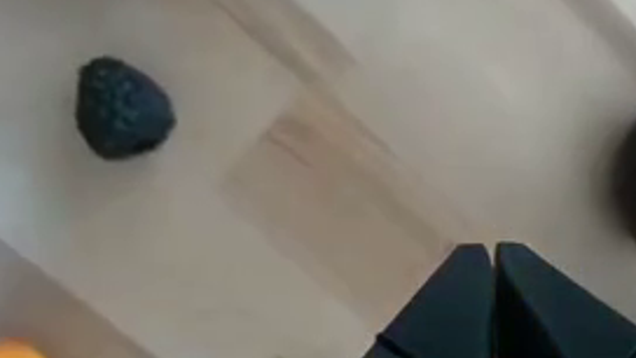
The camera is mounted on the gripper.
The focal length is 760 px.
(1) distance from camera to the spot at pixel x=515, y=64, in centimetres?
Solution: 23.7 centimetres
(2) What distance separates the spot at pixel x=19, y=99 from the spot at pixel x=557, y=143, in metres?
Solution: 0.158 metres
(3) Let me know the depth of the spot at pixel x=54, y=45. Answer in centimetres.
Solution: 21.4 centimetres
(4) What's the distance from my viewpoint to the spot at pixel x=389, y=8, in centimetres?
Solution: 22.9 centimetres
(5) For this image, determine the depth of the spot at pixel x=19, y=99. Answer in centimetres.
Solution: 21.3 centimetres
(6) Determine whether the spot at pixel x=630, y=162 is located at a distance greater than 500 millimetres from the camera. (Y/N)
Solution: N
